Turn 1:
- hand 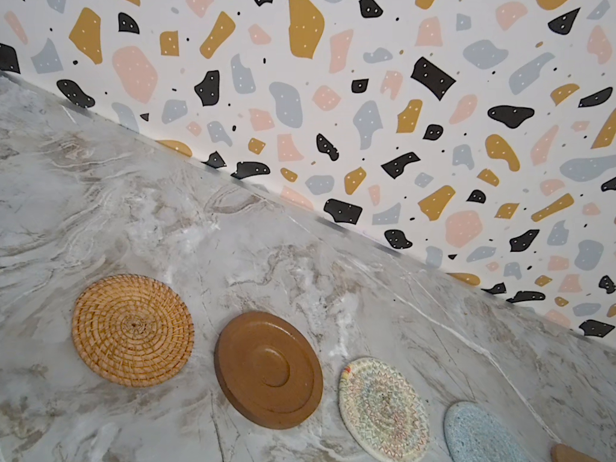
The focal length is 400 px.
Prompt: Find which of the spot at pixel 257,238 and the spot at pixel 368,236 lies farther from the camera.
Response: spot at pixel 368,236

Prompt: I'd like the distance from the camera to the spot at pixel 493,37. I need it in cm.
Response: 51.1

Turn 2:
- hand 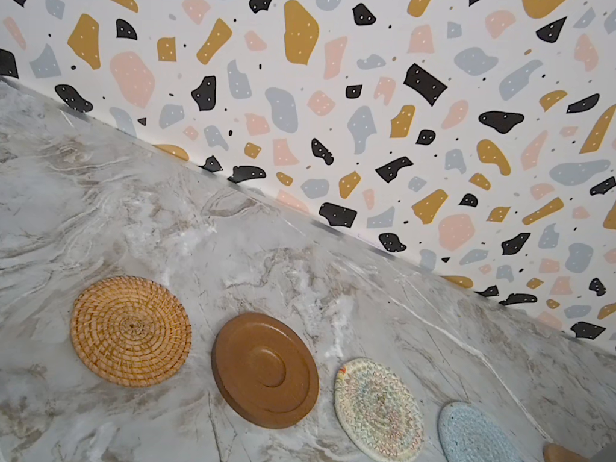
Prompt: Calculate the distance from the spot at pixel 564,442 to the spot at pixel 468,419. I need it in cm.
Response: 16.9

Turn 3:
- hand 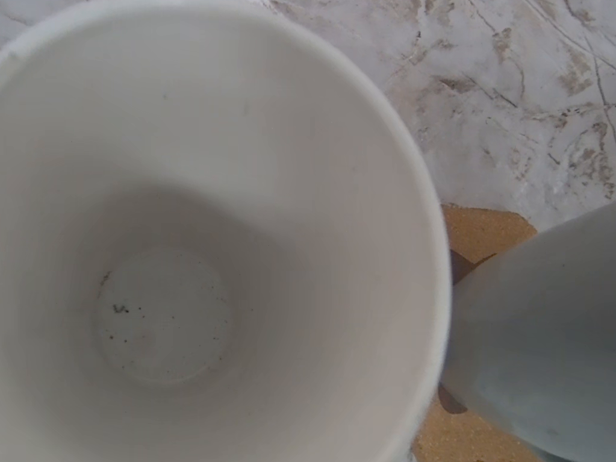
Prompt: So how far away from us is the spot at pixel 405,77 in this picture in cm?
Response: 23.7

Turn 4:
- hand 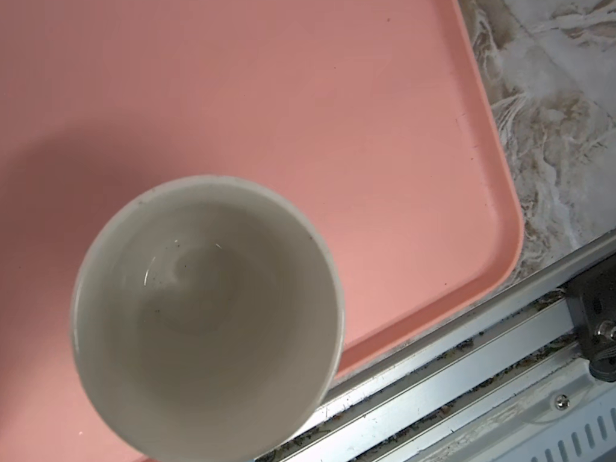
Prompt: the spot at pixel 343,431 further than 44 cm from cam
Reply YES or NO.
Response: NO

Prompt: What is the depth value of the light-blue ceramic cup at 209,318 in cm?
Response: 21.4

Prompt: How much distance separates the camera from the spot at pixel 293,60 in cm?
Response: 23.6

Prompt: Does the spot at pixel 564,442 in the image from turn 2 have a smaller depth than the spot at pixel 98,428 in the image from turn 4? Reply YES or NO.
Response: NO

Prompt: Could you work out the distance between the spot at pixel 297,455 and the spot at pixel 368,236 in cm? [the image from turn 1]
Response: 38.5

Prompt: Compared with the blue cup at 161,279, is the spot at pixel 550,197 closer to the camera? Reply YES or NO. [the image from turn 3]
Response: NO

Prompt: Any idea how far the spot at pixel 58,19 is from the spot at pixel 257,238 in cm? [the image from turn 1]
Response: 33.4

